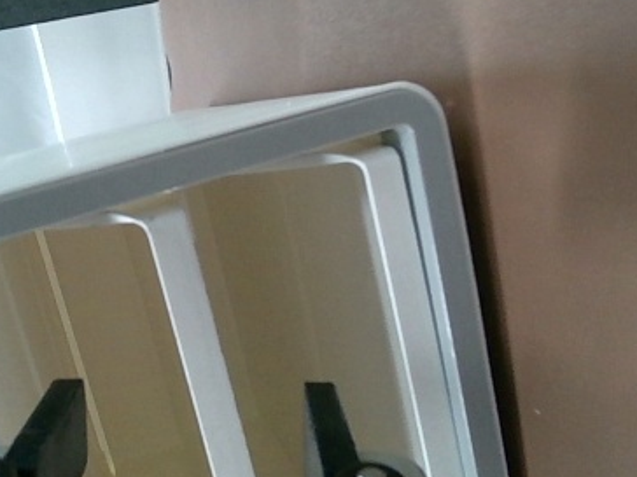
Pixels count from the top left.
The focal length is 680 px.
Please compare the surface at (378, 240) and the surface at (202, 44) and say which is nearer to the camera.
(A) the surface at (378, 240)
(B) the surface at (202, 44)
(A) the surface at (378, 240)

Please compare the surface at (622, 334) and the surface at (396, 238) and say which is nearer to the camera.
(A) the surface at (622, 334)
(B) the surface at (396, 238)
(A) the surface at (622, 334)

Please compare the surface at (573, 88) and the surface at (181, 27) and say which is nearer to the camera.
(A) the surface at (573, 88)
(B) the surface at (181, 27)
(A) the surface at (573, 88)

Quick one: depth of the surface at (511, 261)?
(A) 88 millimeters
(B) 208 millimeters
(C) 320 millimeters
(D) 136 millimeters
(B) 208 millimeters

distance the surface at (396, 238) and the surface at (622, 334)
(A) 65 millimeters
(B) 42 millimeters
(A) 65 millimeters

